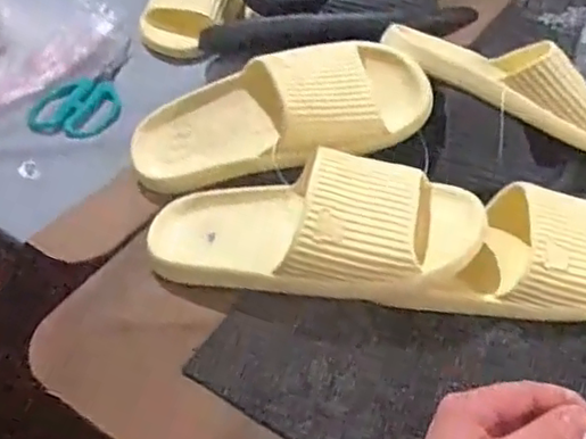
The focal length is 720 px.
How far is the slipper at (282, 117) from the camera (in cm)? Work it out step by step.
Edges: (131, 143), (429, 80)
Physical span across the view: about 26.2 cm
Span in the image = sqrt((429 - 131)^2 + (143 - 80)^2) = 305 px
Distance = focal length * physical span / span in the image = 720 * 26.2 / 305 = 61.8 cm
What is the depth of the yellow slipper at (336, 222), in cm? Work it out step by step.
Edges: (161, 209), (483, 235)
Physical span across the view: about 24.5 cm
Span in the image = sqrt((483 - 161)^2 + (235 - 209)^2) = 323 px
Distance = focal length * physical span / span in the image = 720 * 24.5 / 323 = 54.6 cm
